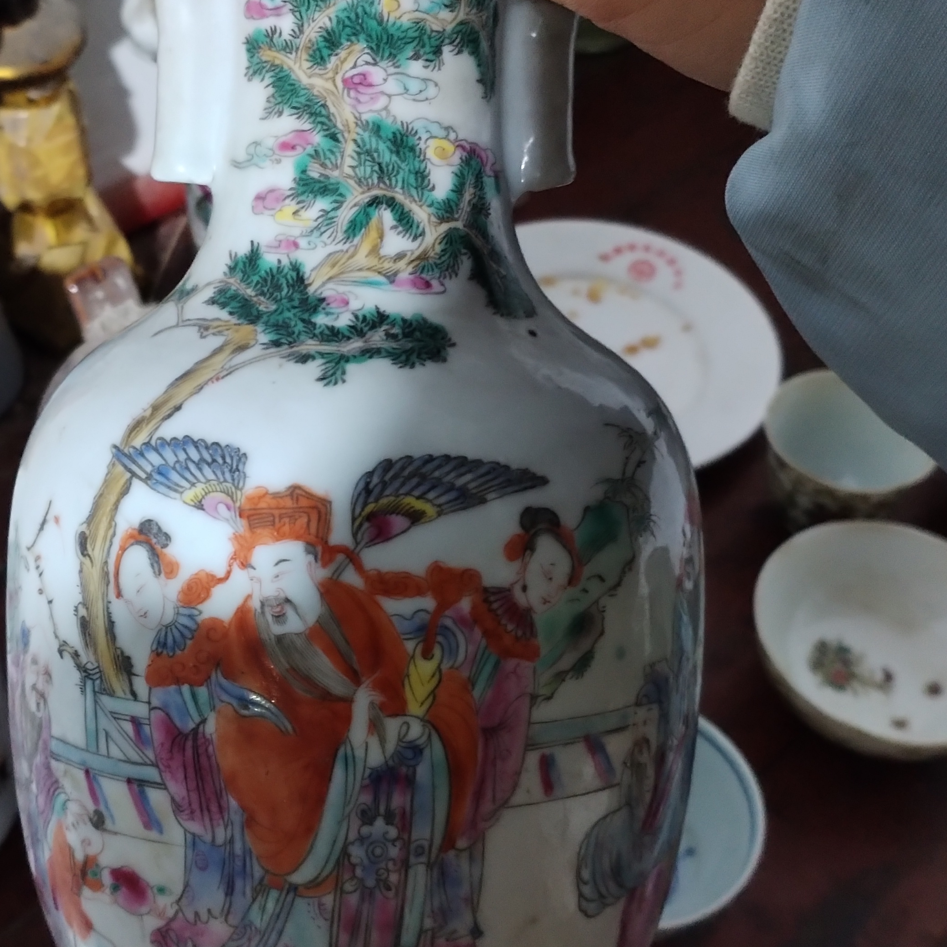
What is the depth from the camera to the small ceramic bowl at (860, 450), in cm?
66.2
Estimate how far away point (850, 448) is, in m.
0.636
